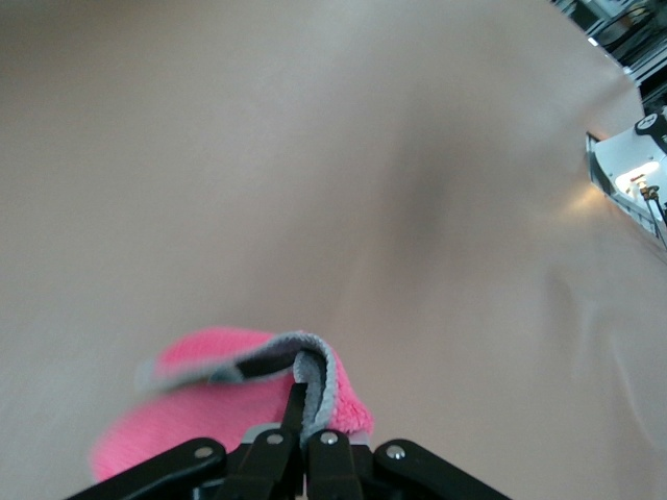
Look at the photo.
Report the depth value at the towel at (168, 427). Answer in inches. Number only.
11.6
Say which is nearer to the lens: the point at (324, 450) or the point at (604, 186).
point at (324, 450)
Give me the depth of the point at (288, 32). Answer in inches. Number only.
23.0
